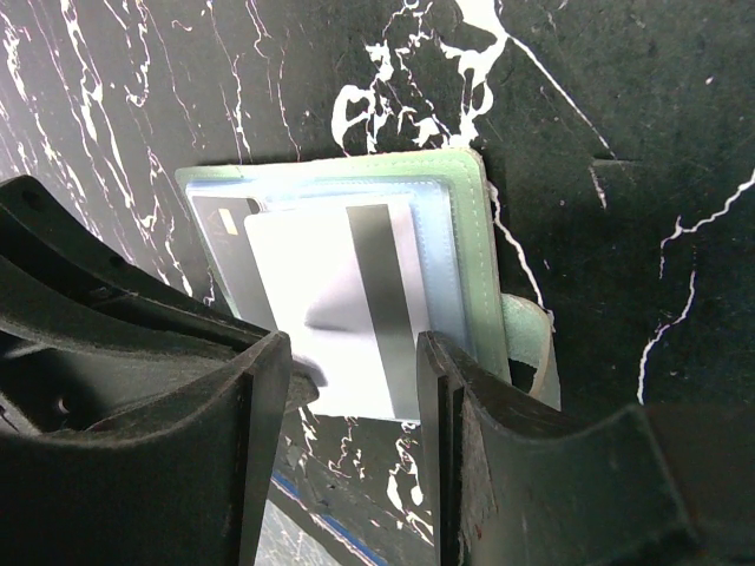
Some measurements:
How far do the arm's fingertips sit from the white credit card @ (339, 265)? (in mm)

~24 mm

